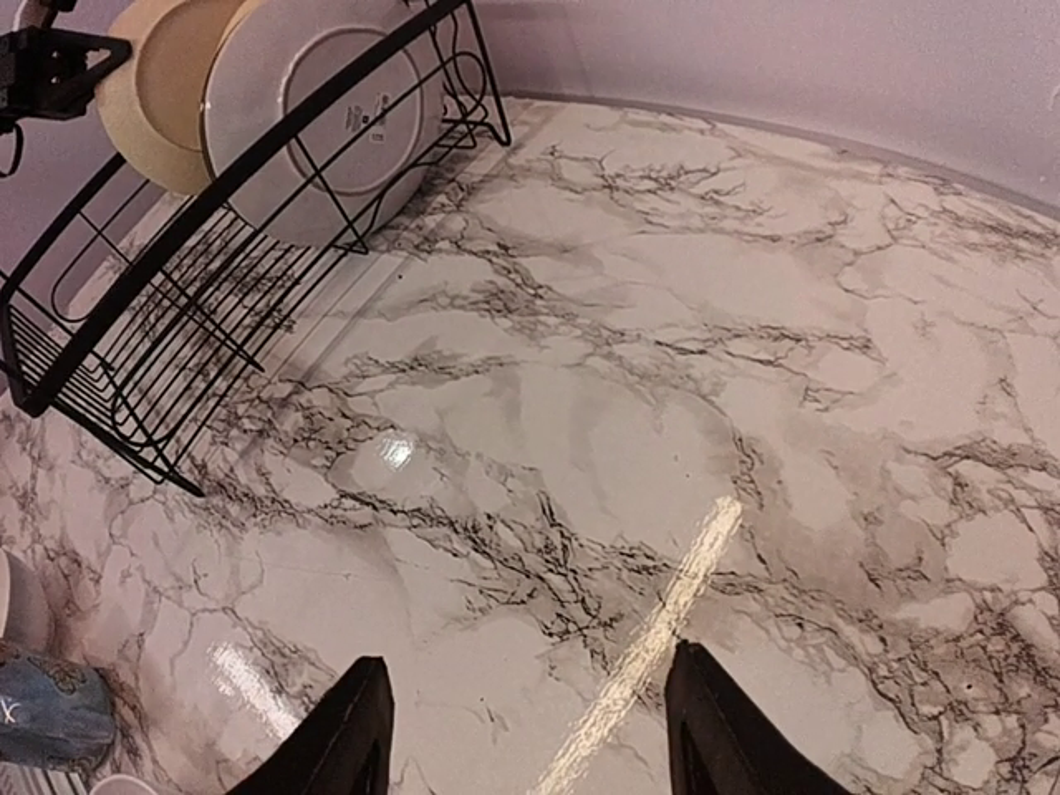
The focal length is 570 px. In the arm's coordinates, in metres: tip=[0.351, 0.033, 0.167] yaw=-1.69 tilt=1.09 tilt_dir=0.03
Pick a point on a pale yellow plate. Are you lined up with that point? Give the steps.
Pale yellow plate: pixel (149, 103)
Where the gripper would land if lowered vertically: (623, 710)
Error right in the image ≈ -0.275 m
Error up in the image ≈ 0.352 m
Image right, in the arm's axes = (cos(yaw), sin(yaw)) = (cos(-1.69), sin(-1.69)) = (-0.119, -0.993)
Image up, in the arm's axes = (-sin(yaw), cos(yaw)) = (0.993, -0.119)
Move = error right × image right + error up × image up = -0.275 × (-0.119, -0.993) + 0.352 × (0.993, -0.119) = (0.382, 0.231) m
Goal = tip + move = (0.351, 0.033) + (0.382, 0.231) = (0.733, 0.264) m
Distance to move = √(0.382² + 0.231²) = 0.446 m
Lined up (within 0.02 m)? 0.446 ≥ 0.02, so no
